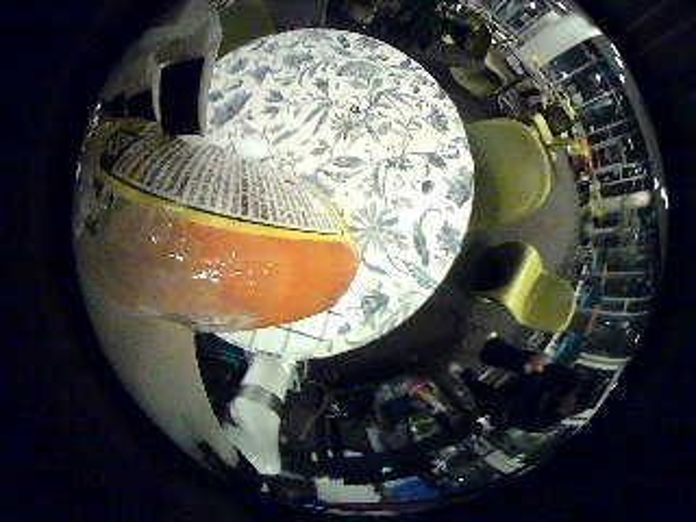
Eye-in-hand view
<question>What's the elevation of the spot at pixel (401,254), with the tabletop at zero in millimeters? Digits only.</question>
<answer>0</answer>
